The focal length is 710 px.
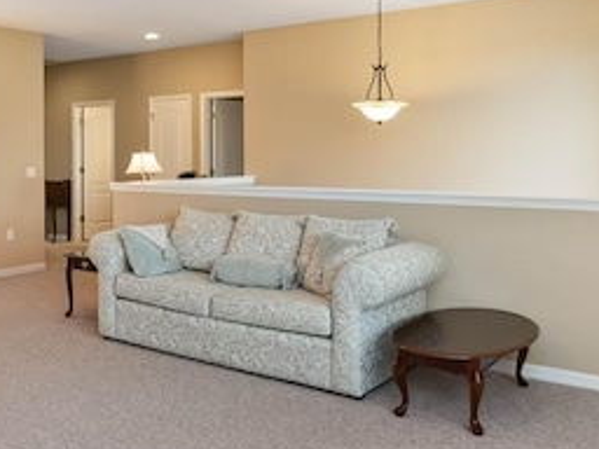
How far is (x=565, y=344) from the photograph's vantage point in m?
4.39

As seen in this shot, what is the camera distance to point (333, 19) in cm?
705

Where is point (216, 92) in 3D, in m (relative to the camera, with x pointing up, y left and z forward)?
(1.60, 1.02, 8.36)

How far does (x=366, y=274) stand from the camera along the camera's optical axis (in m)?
3.92

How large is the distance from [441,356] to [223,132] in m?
5.86

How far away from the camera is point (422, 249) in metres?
4.50

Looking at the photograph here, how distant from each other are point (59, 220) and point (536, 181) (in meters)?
6.90

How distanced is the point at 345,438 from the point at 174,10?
14.4ft

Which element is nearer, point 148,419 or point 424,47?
point 148,419

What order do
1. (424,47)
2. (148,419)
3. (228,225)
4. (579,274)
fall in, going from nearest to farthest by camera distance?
(148,419), (579,274), (228,225), (424,47)

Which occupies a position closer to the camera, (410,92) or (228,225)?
(228,225)

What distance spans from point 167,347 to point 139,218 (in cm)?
174

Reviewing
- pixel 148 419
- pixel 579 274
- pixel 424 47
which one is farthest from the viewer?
pixel 424 47

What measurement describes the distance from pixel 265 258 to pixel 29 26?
413cm

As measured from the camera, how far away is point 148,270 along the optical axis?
4.86 metres

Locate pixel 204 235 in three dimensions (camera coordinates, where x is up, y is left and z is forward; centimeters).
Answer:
(-7, 71, 511)

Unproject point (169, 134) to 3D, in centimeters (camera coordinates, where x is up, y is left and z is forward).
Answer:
(115, 167, 876)

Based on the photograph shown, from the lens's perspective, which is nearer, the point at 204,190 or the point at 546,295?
the point at 546,295

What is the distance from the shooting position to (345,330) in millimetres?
3927

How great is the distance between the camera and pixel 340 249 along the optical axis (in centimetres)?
439

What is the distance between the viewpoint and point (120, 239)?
4988 millimetres

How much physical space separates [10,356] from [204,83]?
477cm

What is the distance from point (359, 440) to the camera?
3430mm
